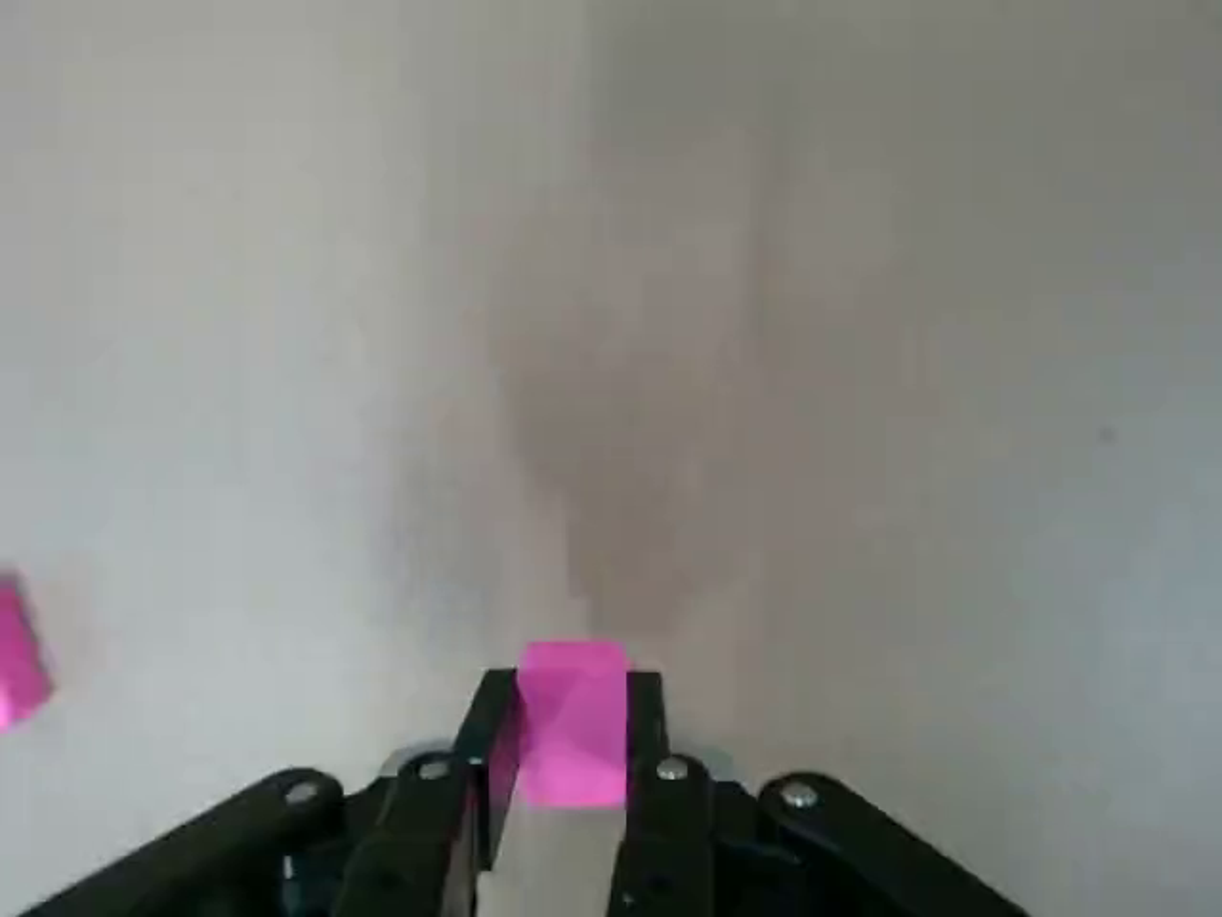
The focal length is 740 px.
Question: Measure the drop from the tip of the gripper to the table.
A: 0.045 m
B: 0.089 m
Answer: A

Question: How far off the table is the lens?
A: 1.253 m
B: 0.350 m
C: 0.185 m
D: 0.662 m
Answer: C

